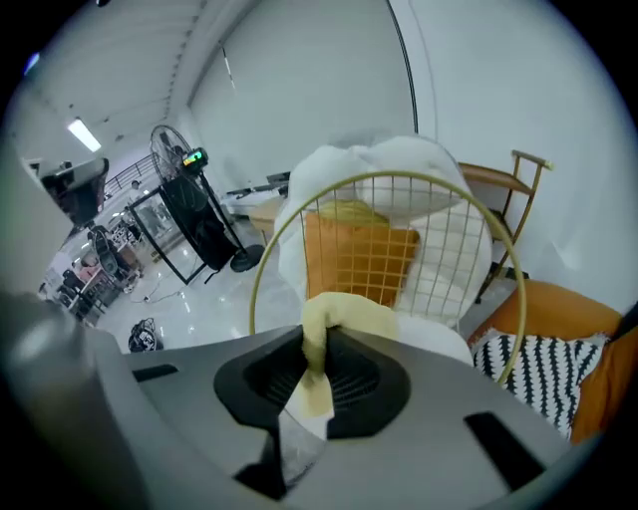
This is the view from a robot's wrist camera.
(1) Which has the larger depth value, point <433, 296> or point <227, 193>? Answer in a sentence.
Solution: Of point <433, 296> and point <227, 193>, the more distant from the viewpoint is point <227, 193>.
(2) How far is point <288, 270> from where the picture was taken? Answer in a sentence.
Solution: Measured from the camera, point <288, 270> is 73.7 centimetres away.
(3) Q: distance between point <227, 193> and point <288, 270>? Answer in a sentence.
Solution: As the crow flies, point <227, 193> to point <288, 270> is 299.8 centimetres.
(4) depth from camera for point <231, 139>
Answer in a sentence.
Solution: From where the picture was taken, point <231, 139> is about 167.3 centimetres away.
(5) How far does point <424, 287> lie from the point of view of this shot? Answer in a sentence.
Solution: From the look of it, point <424, 287> is 45.9 centimetres from the camera.
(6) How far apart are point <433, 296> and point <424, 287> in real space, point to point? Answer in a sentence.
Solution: Going straight from point <433, 296> to point <424, 287> covers 4.4 centimetres.
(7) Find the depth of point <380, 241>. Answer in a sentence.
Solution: From where the picture was taken, point <380, 241> is about 45.9 centimetres away.
